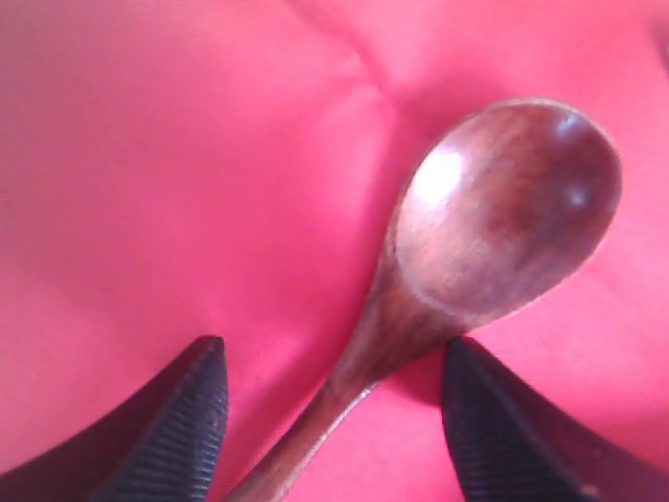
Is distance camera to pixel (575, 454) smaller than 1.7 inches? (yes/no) No
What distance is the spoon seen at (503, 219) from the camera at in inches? 4.6
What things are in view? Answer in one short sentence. A brown spoon lies on a pinkish-red surface between two dark gripper fingers.
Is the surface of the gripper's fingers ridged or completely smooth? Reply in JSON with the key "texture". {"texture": "ridged"}
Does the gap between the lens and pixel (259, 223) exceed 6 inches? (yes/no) No
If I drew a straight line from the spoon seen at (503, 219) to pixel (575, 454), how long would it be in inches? 2.2
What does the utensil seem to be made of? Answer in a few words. Polished wood
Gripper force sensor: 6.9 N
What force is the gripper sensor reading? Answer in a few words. 6.9 N
